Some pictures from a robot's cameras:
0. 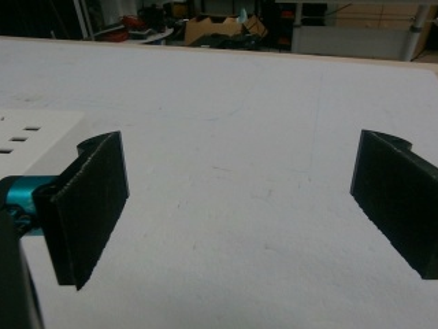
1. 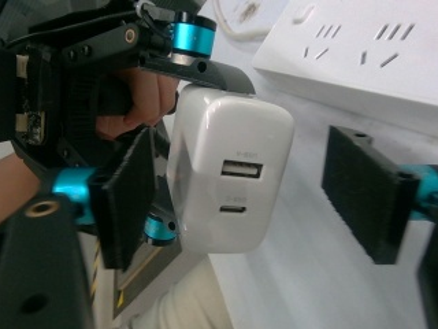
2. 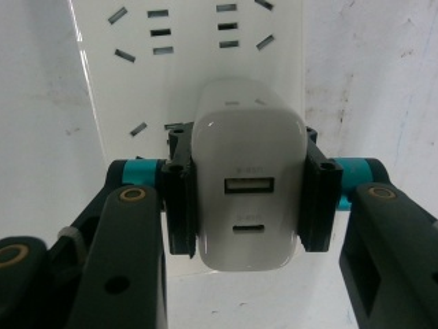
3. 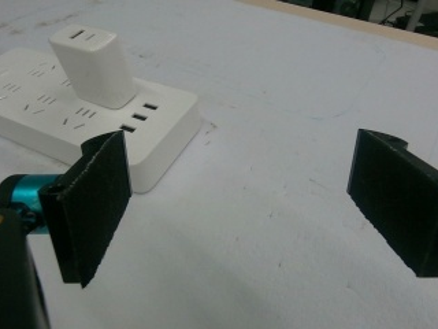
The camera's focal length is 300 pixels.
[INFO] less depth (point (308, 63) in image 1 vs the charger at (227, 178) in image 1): the charger at (227, 178) in image 1
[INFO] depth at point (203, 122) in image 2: 0.071 m
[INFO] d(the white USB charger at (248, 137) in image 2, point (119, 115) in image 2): 0.067 m
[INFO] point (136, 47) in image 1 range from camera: 0.111 m
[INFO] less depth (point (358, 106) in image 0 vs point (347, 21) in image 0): point (358, 106) in image 0
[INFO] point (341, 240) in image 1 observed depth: 0.141 m
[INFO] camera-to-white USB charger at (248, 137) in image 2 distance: 0.071 m
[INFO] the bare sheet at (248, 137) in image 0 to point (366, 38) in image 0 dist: 1.673 m
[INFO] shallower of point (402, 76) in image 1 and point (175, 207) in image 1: point (175, 207) in image 1
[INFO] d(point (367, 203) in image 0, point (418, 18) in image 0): 1.795 m
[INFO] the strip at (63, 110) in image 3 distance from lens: 0.225 m
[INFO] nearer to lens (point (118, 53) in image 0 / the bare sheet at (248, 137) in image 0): the bare sheet at (248, 137) in image 0
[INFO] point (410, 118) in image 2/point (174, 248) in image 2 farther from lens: point (410, 118) in image 2
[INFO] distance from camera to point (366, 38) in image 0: 1.587 m
